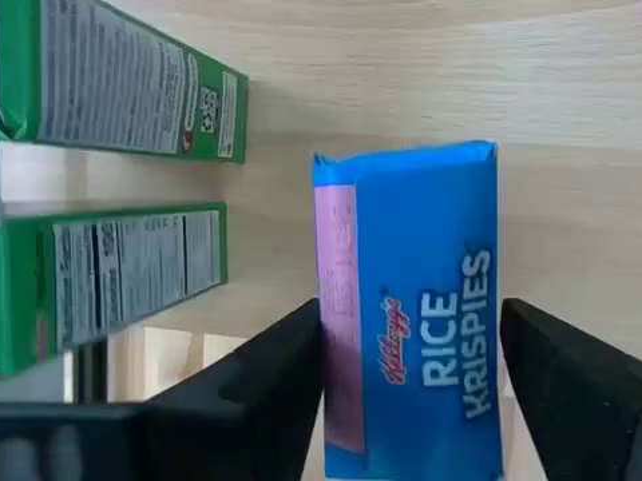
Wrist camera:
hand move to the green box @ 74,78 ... left by 9 centimetres, then up by 6 centimetres, then forward by 2 centimetres
